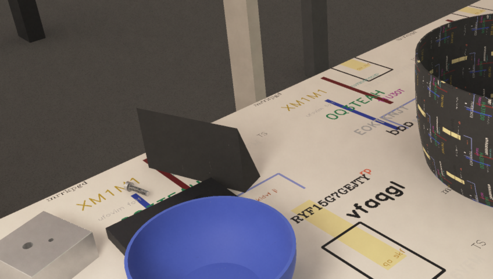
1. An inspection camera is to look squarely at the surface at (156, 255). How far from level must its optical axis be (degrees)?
~30 degrees
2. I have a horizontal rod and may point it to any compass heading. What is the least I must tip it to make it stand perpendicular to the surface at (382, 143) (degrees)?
~90 degrees
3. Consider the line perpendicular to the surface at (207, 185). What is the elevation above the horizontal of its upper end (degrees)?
~90 degrees
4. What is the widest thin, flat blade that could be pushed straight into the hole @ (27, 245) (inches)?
~0.4 inches
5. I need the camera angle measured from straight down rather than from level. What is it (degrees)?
~60 degrees
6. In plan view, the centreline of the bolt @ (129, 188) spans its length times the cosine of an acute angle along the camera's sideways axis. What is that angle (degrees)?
~37 degrees
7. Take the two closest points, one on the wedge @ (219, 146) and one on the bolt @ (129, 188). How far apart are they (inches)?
~1.6 inches
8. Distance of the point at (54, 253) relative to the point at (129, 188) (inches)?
~5.7 inches
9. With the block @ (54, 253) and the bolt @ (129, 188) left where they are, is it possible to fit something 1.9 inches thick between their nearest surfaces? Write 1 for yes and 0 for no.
1
